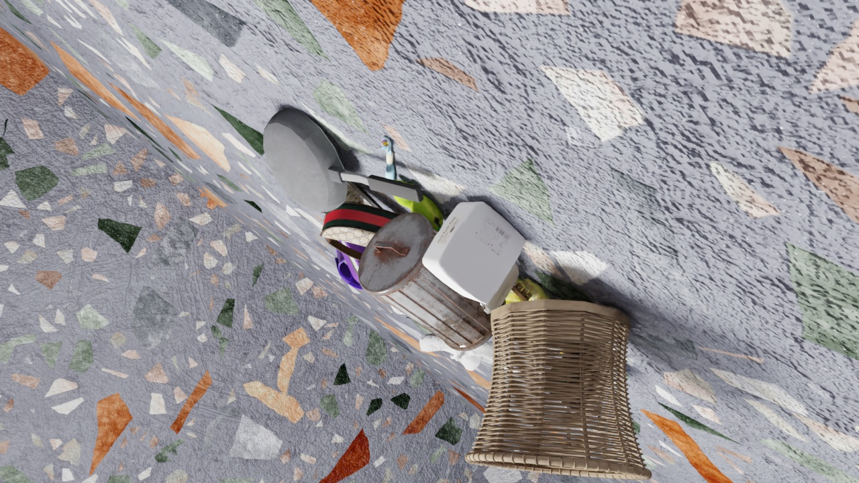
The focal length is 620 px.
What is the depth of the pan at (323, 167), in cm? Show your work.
Opposite edges: (283, 108), (422, 199)
Actual size across the view ≈ 25.1 cm
Size in the image = √((422 − 283)² + (199 − 108)²) = 166 px
Depth = focal length × actual size ÷ size in the image = 620 × 25.1 ÷ 166 = 93.7 cm
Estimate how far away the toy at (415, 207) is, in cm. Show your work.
Opposite edges: (393, 196), (439, 229)
Actual size across the view ≈ 8.4 cm
Size in the image = √((439 − 393)² + (229 − 196)²) = 57 px
Depth = focal length × actual size ÷ size in the image = 620 × 8.4 ÷ 57 = 91.4 cm
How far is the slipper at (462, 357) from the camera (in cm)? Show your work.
Opposite edges: (419, 349), (493, 356)
Actual size across the view ≈ 15.2 cm
Size in the image = √((493 − 419)² + (356 − 349)²) = 74 px
Depth = focal length × actual size ÷ size in the image = 620 × 15.2 ÷ 74 = 127.4 cm
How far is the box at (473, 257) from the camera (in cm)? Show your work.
Opposite edges: (439, 229), (516, 282)
Actual size across the view ≈ 12.4 cm
Size in the image = √((516 − 439)² + (282 − 229)²) = 93 px
Depth = focal length × actual size ÷ size in the image = 620 × 12.4 ÷ 93 = 82.7 cm
